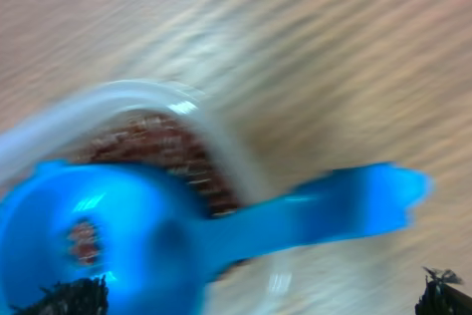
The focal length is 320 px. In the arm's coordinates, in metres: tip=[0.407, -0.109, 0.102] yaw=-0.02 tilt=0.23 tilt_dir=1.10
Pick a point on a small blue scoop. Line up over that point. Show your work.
Small blue scoop: pixel (159, 287)
Where the gripper would land: (258, 252)
Gap right in the image ≈ -0.045 m
Gap up in the image ≈ -0.030 m
Image right, in the arm's axes = (cos(yaw), sin(yaw)) = (cos(-0.02), sin(-0.02)) = (1.000, -0.020)
Image up, in the arm's axes = (-sin(yaw), cos(yaw)) = (0.020, 1.000)
Move = gap right × image right + gap up × image up = -0.045 × (1.000, -0.020) + (-0.030) × (0.020, 1.000) = (-0.046, -0.029) m
Goal = tip + move = (0.407, -0.109) + (-0.046, -0.029) = (0.361, -0.138) m
Length of the move = √((-0.046)² + (-0.029)²) = 0.054 m
Lined up to begin with (within 0.02 m)? 0.054 ≥ 0.02, so no
